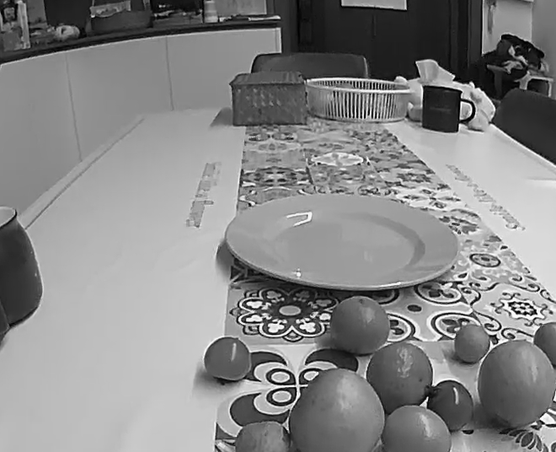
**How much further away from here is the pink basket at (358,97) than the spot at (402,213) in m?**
Roughly 0.562 meters

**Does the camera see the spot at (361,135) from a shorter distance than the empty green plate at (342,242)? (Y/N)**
N

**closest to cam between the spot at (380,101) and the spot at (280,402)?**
The spot at (280,402)

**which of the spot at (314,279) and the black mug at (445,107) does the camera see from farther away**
The black mug at (445,107)

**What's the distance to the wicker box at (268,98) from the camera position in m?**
Roughly 1.073 meters

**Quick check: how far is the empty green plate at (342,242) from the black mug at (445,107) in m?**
Roughly 0.690 meters

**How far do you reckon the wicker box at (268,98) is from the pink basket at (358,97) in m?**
Roughly 0.197 meters

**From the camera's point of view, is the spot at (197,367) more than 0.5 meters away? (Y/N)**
N

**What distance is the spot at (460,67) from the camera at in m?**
Roughly 2.427 meters

